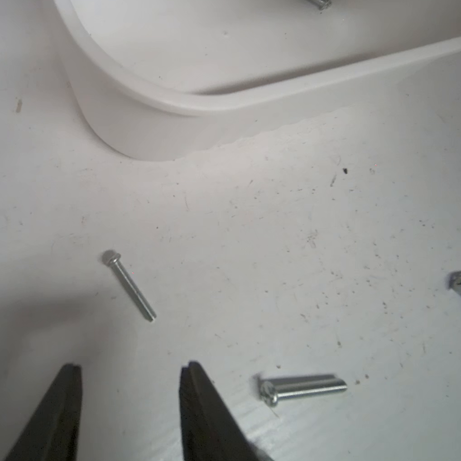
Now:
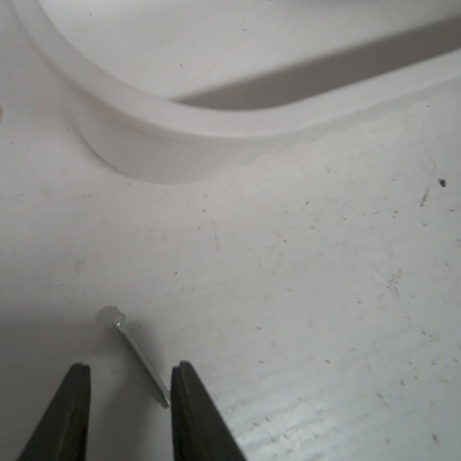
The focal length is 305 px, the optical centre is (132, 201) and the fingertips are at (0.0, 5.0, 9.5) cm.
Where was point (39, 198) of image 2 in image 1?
[52, 169]
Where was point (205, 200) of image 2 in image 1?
[178, 176]
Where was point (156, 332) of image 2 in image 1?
[143, 269]
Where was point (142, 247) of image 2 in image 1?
[132, 208]
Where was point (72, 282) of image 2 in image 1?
[79, 232]
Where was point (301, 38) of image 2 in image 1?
[247, 63]
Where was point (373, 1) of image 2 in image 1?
[298, 40]
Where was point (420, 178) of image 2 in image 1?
[330, 167]
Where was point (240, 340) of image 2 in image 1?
[204, 276]
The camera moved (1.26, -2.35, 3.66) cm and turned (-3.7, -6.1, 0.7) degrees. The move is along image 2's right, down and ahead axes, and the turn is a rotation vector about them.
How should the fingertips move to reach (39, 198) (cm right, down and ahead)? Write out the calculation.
Same point in image 1: (52, 169)
Lens distortion: small
Corrected for the turn = (52, 169) rotated by (3.7, 6.1, -0.7) degrees = (85, 151)
Shift in y = 151 - 198 = -47 px
Pixels from centre = 151 - 201 = -50 px
Depth = (focal length * move down - pixels from centre * move ahead) / shift = (305 * (-2.35) - (-50) * 3.66) / (-47) = (-716.75 - (-183)) / (-47) = -533.75 / (-47) = 11.4 cm
Right of the camera = (x - centre x) * depth / focal length = (39 - 132) * 11.4 / 305 = -3.5 cm
Down from the camera = (y - centre y) * depth / focal length = (198 - 201) * 11.4 / 305 = -0.1 cm
Offset = (right, down, depth) - fingertips = (-3.5, -0.1, 11.4) - (0.0, 5.0, 9.5) = (-3.5, -5.1, 1.9) cm
Would closing now pinch that exact spot? no
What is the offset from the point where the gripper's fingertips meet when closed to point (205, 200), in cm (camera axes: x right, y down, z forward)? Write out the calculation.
Same point in image 1: (178, 176)
Lens distortion: small
Corrected for the turn = (178, 176) rotated by (3.7, 6.1, -0.7) degrees = (212, 154)
Shift in y = 154 - 200 = -46 px
Pixels from centre = 154 - 201 = -47 px
Depth = (focal length * move down - pixels from centre * move ahead) / shift = (305 * (-2.35) - (-47) * 3.66) / (-46) = (-716.75 - (-172.02)) / (-46) = -544.73 / (-46) = 11.8 cm
Right of the camera = (x - centre x) * depth / focal length = (205 - 132) * 11.8 / 305 = 2.8 cm
Down from the camera = (y - centre y) * depth / focal length = (200 - 201) * 11.8 / 305 = 0.0 cm
Offset = (right, down, depth) - fingertips = (2.8, 0.0, 11.8) - (0.0, 5.0, 9.5) = (2.8, -5.0, 2.3) cm
Would closing now pinch that exact spot? no
